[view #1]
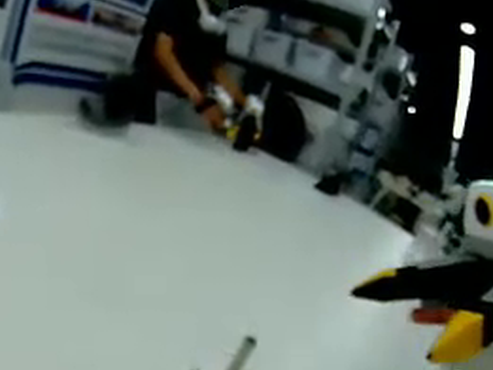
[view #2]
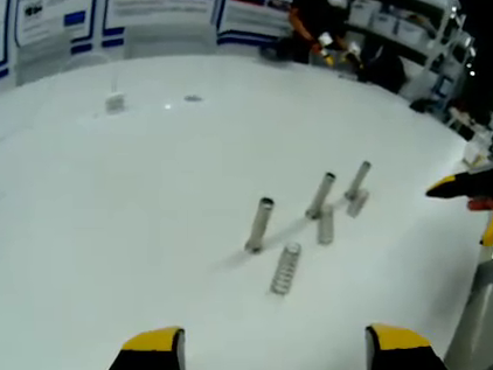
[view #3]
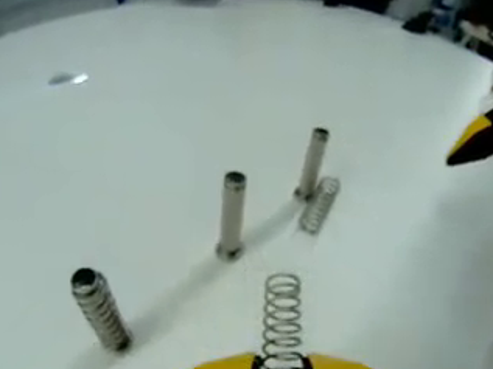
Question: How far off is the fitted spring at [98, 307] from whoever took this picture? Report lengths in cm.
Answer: 11.6 centimeters

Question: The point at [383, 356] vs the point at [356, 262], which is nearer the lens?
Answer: the point at [383, 356]

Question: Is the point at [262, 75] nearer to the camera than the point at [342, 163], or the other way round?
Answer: the point at [342, 163]

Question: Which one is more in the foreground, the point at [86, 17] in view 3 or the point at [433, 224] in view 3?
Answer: the point at [433, 224] in view 3

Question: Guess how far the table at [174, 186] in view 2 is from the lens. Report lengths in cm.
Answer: 27.8 centimeters

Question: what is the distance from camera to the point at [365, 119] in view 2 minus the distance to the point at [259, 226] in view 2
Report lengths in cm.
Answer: 44.9 centimeters

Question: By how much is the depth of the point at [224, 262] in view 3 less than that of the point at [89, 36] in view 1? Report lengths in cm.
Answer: 214.3 centimeters

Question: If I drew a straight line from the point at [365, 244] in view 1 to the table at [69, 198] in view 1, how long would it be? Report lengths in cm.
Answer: 81.8 centimeters

